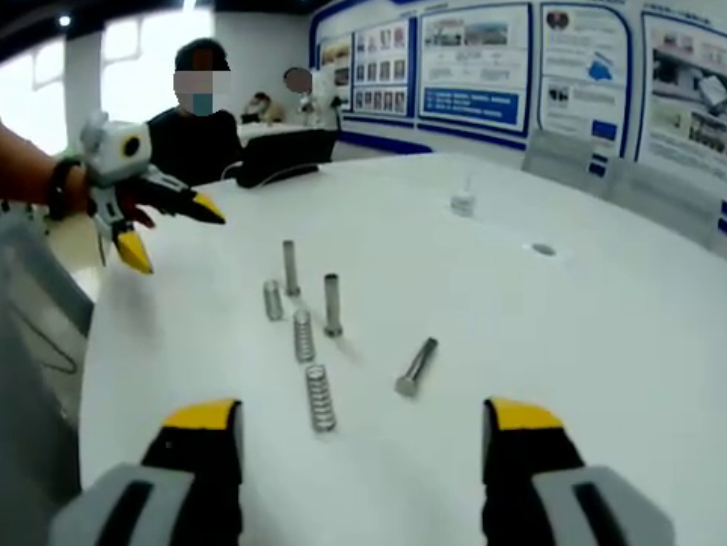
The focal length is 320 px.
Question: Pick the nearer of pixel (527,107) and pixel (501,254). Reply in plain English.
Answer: For pixel (527,107) versus pixel (501,254), closer to the camera is pixel (501,254).

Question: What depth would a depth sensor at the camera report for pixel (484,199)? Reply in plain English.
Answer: In camera coordinates, pixel (484,199) has a depth of 64.3 cm.

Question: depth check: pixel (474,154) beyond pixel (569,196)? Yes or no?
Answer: Yes.

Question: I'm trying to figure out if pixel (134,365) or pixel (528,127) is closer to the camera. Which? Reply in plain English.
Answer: Of pixel (134,365) and pixel (528,127), the lower depth value goes to pixel (134,365).

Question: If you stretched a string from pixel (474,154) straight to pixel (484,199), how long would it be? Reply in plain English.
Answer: distance from pixel (474,154) to pixel (484,199) is roughly 207.1 cm

